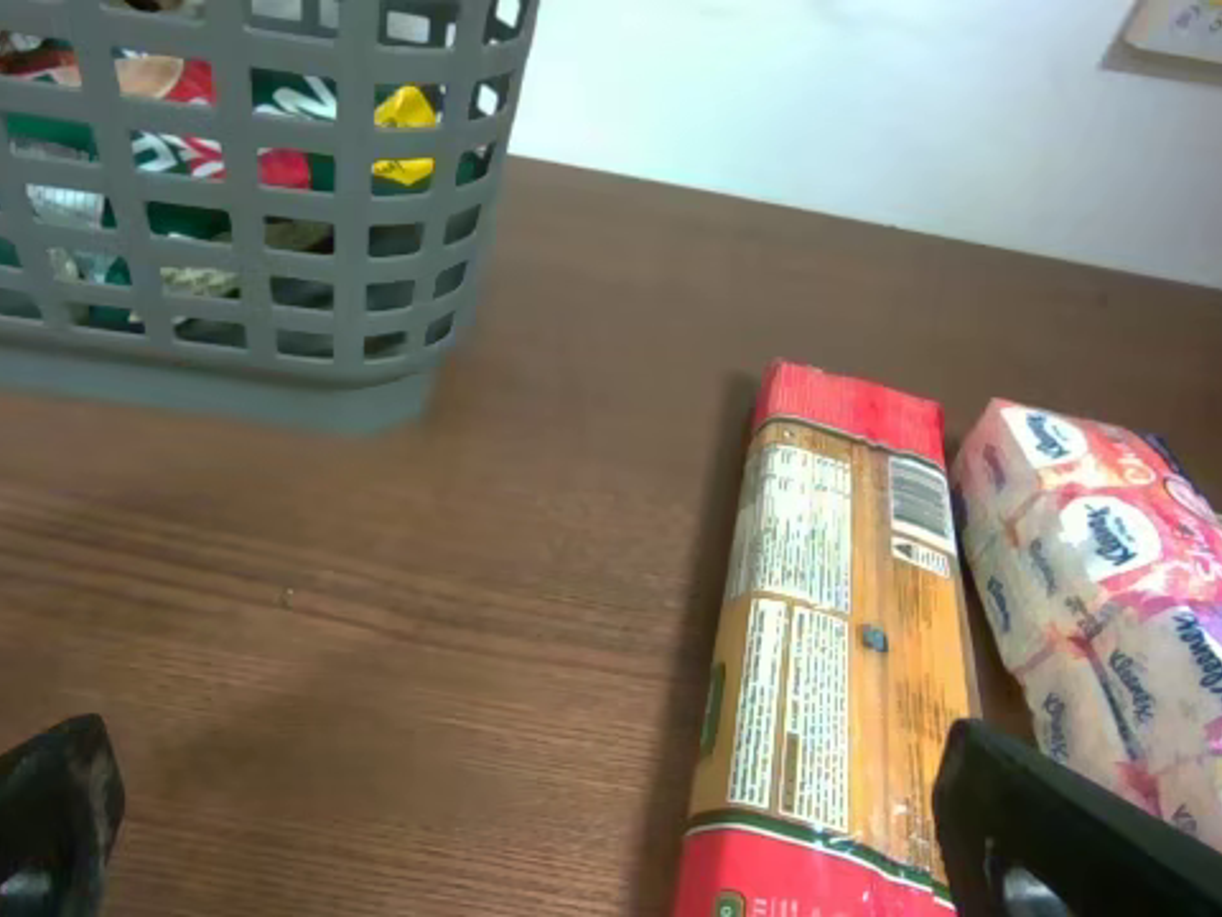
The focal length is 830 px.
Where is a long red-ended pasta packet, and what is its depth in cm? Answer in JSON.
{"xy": [838, 696], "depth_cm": 24.8}
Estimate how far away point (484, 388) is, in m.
0.382
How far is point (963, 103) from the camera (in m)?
0.538
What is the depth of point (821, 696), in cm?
24.6
